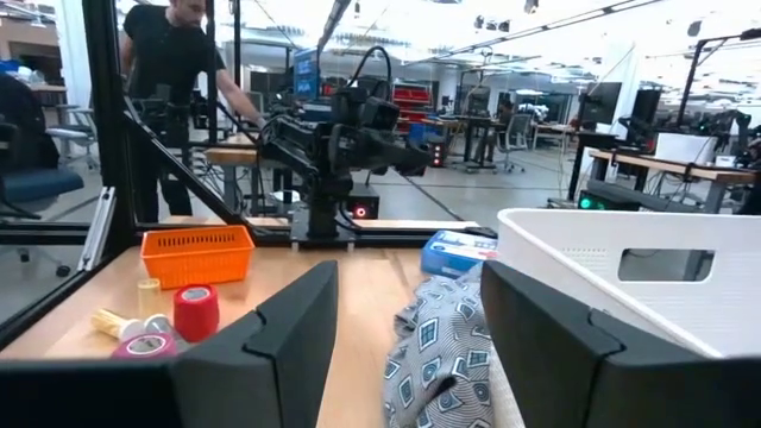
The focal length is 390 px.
The arm's lateral step to align the jaws with the pink tape roll at (155, 345) is 22.1 centimetres to the left.
For the fingers to point right at the pink tape roll at (155, 345), the wrist-cam view says move down.
For the jaws to point directly at the cloth at (436, 396), the camera frame direction is down.
In the left-right direction, the cloth at (436, 396) is displaced from the claw by 2.8 centimetres to the right.
The left/right gap between the gripper fingers and the red roll at (196, 303) measures 21.7 centimetres to the left.
